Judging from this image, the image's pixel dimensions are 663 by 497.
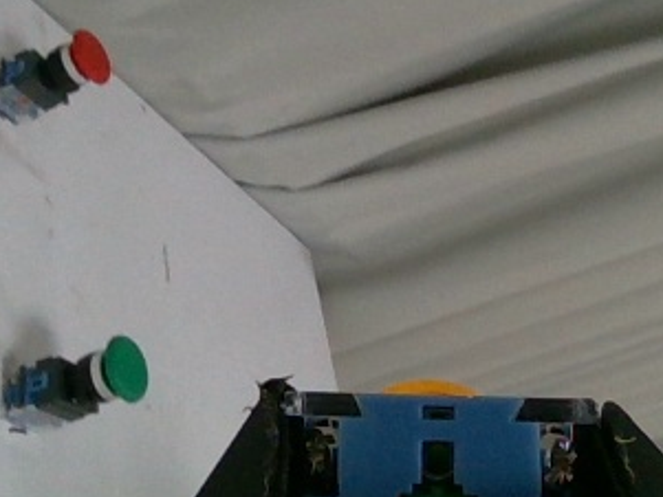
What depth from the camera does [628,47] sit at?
2.532 feet

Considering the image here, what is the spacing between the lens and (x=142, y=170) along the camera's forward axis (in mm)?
733

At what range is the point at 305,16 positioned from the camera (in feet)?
2.26

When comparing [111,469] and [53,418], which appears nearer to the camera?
[53,418]

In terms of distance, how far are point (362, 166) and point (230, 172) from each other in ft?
0.45

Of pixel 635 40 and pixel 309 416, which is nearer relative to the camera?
pixel 309 416

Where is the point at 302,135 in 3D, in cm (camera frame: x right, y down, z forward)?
(-2.7, -10.8, 83.4)

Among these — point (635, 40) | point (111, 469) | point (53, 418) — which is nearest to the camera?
point (53, 418)

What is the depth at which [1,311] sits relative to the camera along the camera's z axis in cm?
50.6

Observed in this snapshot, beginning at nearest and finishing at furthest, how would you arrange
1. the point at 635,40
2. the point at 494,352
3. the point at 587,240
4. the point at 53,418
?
the point at 53,418 → the point at 635,40 → the point at 587,240 → the point at 494,352

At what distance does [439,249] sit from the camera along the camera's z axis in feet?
3.53

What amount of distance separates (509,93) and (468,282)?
34.8 cm

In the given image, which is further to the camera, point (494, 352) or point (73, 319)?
point (494, 352)

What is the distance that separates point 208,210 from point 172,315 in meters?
0.17

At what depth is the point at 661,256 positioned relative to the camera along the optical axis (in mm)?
1108

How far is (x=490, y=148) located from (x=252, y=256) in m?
0.27

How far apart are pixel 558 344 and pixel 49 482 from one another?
903 millimetres

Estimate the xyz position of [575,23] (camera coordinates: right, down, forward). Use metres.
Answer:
(0.213, -0.196, 0.751)

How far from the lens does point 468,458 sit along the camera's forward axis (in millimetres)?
89

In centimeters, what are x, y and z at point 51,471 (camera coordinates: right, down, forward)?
(-15.6, 12.5, 49.9)

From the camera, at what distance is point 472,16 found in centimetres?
71.5

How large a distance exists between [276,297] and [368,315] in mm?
231

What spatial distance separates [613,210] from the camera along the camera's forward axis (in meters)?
1.02
